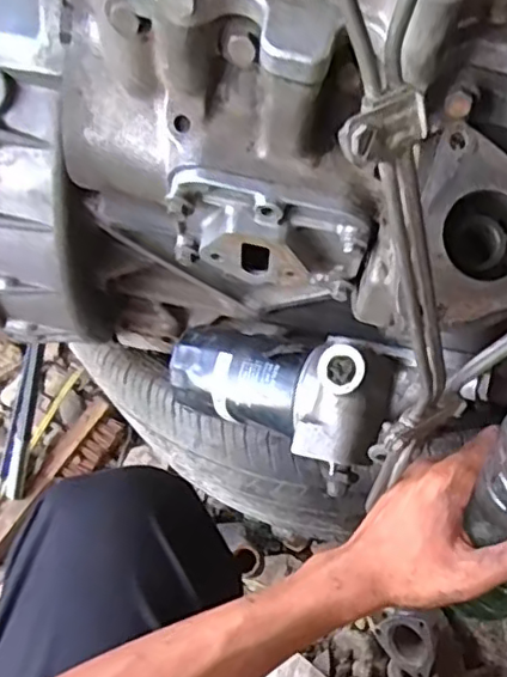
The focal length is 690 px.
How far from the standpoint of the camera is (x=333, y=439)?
1.496 ft

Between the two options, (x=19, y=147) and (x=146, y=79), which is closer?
(x=146, y=79)

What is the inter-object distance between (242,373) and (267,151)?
17.2cm

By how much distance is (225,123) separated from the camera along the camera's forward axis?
0.393 metres

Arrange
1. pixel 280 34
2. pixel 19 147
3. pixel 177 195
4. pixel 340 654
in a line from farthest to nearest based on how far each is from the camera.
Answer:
pixel 340 654 → pixel 19 147 → pixel 177 195 → pixel 280 34

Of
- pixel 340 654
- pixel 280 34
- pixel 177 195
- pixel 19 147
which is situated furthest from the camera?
pixel 340 654

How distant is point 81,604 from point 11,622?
0.158 feet

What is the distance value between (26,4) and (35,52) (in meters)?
0.024

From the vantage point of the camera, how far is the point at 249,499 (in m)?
0.651

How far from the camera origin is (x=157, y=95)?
402mm

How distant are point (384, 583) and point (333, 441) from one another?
114 millimetres

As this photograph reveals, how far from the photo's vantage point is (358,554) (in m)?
0.379

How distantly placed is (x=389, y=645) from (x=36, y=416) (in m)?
0.470

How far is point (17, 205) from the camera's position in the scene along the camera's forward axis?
0.508 meters

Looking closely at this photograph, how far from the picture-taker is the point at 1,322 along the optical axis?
23.03 inches

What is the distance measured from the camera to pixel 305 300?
0.567 m

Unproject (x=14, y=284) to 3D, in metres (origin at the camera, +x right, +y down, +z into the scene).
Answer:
(-0.170, -0.034, 0.544)

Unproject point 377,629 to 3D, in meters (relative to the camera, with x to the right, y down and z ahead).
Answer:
(0.127, 0.302, 0.663)

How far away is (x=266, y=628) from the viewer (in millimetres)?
358

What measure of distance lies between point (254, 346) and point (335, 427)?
96 millimetres

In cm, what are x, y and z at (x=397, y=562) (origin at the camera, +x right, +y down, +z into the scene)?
(8.1, 12.6, 36.5)

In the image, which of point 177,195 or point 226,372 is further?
point 226,372
